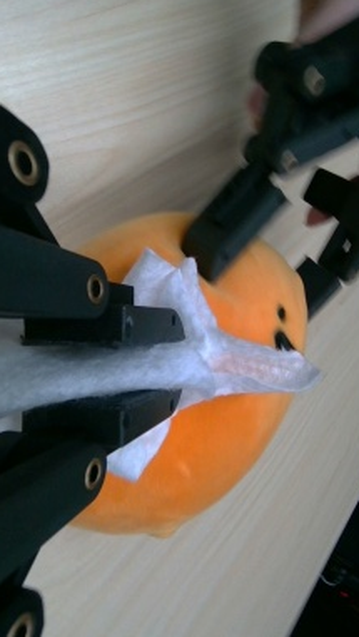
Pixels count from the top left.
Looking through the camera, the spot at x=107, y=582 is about 21.9 cm away.
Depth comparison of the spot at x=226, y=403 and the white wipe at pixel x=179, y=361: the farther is the spot at x=226, y=403.
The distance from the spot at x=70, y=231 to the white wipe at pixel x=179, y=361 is 10.9 cm.
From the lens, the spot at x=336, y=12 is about 12.6 cm away.
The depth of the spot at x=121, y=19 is 17.7 cm.
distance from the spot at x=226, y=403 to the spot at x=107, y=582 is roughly 17.9 cm
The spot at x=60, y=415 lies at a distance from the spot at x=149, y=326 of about 2.7 cm.
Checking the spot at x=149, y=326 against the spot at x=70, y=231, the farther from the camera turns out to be the spot at x=70, y=231.
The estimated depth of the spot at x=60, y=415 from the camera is 7.8 cm.
